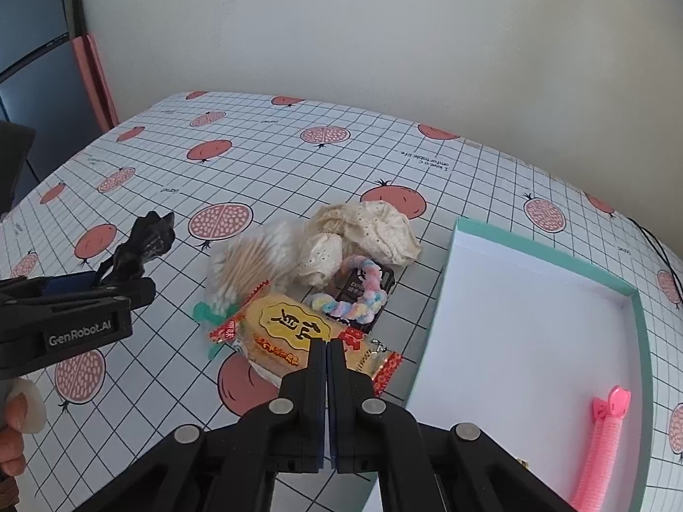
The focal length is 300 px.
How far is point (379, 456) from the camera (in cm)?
6.5
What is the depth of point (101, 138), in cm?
54.3
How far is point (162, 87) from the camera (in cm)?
82.4
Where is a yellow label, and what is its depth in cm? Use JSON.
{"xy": [290, 322], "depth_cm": 16.4}
